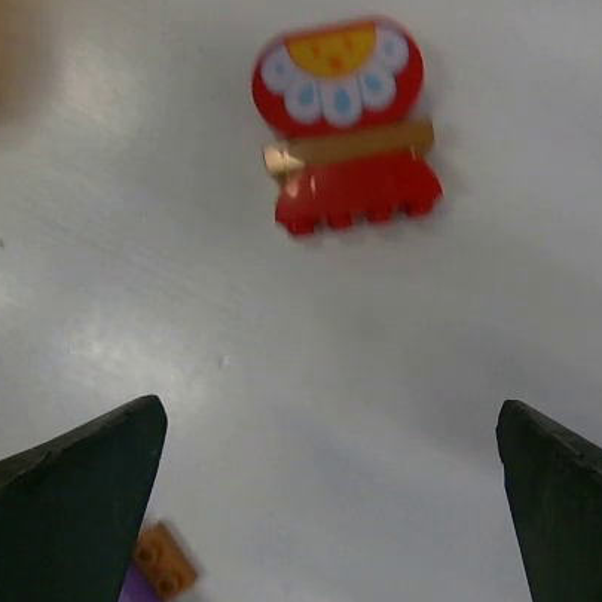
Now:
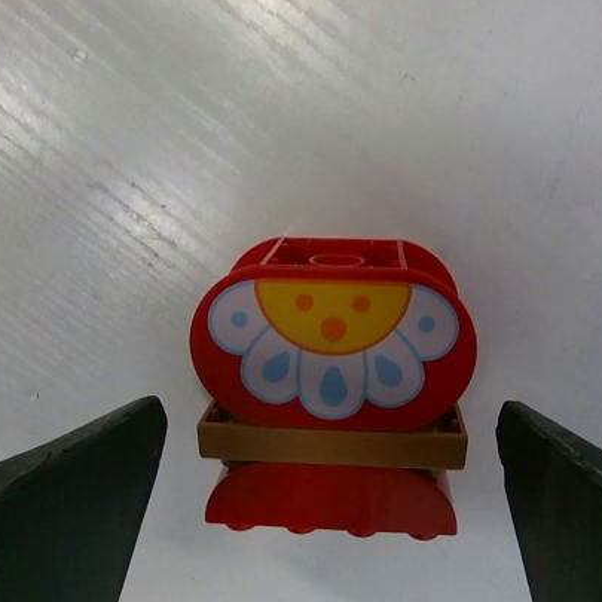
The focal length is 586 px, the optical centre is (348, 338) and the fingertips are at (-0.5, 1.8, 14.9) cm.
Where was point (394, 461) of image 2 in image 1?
[389, 148]
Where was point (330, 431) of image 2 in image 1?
[345, 134]
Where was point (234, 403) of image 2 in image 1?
[284, 128]
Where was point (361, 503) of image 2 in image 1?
[373, 186]
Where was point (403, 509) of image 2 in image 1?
[400, 184]
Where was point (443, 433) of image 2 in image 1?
[416, 127]
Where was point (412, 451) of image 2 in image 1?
[398, 138]
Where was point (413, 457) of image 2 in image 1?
[400, 142]
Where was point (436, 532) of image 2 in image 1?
[426, 199]
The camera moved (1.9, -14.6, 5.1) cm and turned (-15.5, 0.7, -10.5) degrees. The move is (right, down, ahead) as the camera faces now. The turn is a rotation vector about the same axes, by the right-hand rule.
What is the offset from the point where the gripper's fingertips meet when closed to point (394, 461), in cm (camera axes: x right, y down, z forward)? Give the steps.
Match in image 1: (389, 148)
Lens distortion: small
Corrected for the turn = (389, 148) rotated by (15.5, -0.7, 10.5) degrees = (441, -36)
Disparity in y = -36 - 461 = -497 px
Pixels from centre = -36 - 338 = -374 px
Depth = (focal length × move down - pixels from centre × move ahead) / disparity = (586 × (-14.6) - (-374) × 5.1) / (-497) = (-8555.6 - (-1907.4)) / (-497) = -6648.2 / (-497) = 13.4 cm
Right of the camera = (x - centre x) × depth / focal length = (394 - 348) × 13.4 / 586 = 1.1 cm
Down from the camera = (y - centre y) × depth / focal length = (461 - 338) × 13.4 / 586 = 2.8 cm
From the fingertips = (right, down, depth) - fingertips = (1.1, 2.8, 13.4) - (-0.5, 1.8, 14.9) = (1.6, 1.0, -1.5) cm
If I closed now, would that point be between the fingertips? yes
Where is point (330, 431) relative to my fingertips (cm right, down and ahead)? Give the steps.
Match in image 1: (345, 134)
Lens distortion: small
Corrected for the turn = (345, 134) rotated by (15.5, -0.7, 10.5) degrees = (396, -64)
Disparity in y = -64 - 431 = -495 px
Pixels from centre = -64 - 338 = -402 px
Depth = (focal length × move down - pixels from centre × move ahead) / disparity = (586 × (-14.6) - (-402) × 5.1) / (-495) = (-8555.6 - (-2050.2)) / (-495) = -6505.4 / (-495) = 13.1 cm
Right of the camera = (x - centre x) × depth / focal length = (330 - 348) × 13.1 / 586 = -0.4 cm
Down from the camera = (y - centre y) × depth / focal length = (431 - 338) × 13.1 / 586 = 2.1 cm
From the fingertips = (right, down, depth) - fingertips = (-0.4, 2.1, 13.1) - (-0.5, 1.8, 14.9) = (0.1, 0.3, -1.8) cm
If I closed now, would that point be between the fingertips? maybe
